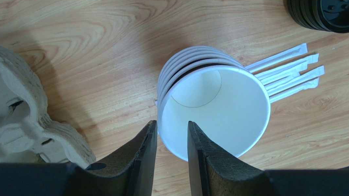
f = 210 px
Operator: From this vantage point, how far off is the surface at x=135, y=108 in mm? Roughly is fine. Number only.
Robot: 325
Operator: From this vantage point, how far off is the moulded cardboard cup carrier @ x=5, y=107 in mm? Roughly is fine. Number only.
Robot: 274
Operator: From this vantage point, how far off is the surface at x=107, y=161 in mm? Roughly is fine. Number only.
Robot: 78
